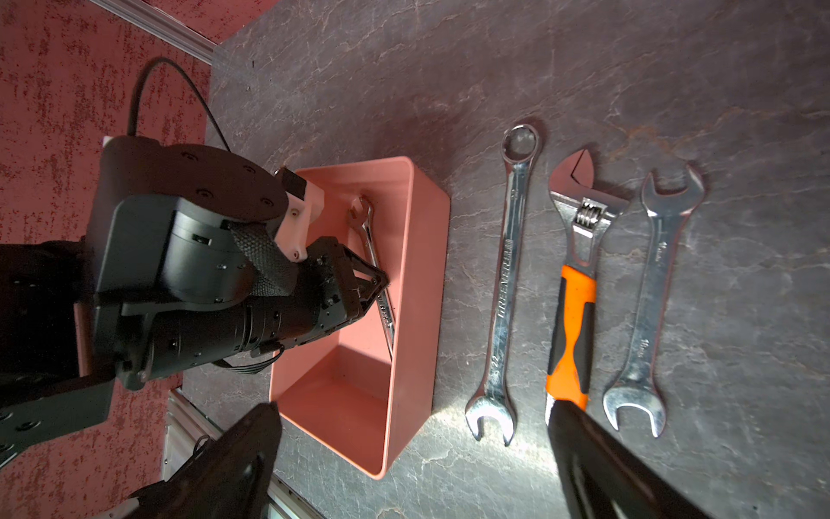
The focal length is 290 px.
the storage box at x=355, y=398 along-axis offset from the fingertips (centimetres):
16.1
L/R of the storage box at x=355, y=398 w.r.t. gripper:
left
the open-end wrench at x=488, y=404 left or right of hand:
right
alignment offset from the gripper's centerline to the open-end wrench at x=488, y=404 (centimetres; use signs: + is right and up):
+6.9, -14.0
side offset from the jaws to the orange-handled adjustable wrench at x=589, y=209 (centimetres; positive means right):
+13.5
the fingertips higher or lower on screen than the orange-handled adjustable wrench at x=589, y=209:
lower
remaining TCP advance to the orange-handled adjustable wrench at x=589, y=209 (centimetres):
15.1
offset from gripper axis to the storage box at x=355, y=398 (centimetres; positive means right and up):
-6.2, -19.2
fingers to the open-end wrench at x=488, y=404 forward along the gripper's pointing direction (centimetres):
11.5
